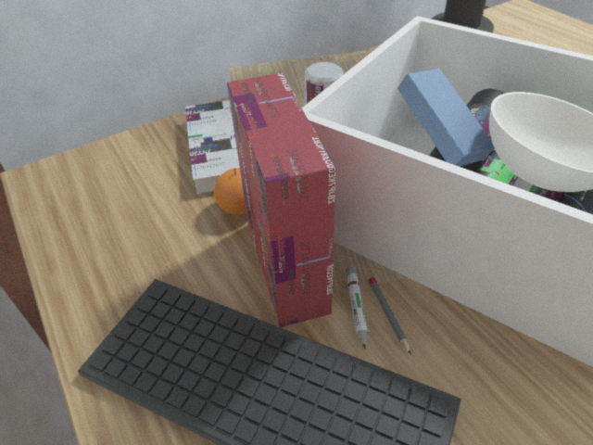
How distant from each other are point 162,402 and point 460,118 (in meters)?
0.439

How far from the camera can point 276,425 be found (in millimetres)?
445

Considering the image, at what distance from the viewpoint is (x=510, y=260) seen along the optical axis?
0.473 metres

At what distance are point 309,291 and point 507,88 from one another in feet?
1.348

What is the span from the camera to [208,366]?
492 mm

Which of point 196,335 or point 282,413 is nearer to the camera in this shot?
point 282,413

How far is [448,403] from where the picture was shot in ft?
1.488

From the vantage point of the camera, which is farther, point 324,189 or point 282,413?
point 282,413

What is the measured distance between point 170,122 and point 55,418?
0.544m

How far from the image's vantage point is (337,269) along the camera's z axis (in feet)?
1.944

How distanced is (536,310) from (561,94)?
0.309 meters

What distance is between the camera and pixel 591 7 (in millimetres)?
2619

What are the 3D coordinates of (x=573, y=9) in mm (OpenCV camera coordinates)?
(1526, -1173, 2694)

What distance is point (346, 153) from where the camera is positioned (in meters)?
0.517

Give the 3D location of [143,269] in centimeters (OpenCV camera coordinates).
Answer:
(-19.0, 5.8, 60.4)

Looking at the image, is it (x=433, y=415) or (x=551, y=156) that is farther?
(x=551, y=156)

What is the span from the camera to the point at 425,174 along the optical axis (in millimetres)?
470

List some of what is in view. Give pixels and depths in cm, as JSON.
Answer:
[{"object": "box", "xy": [285, 196], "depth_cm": 40.5}, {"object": "pencil", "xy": [389, 313], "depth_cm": 53.5}]
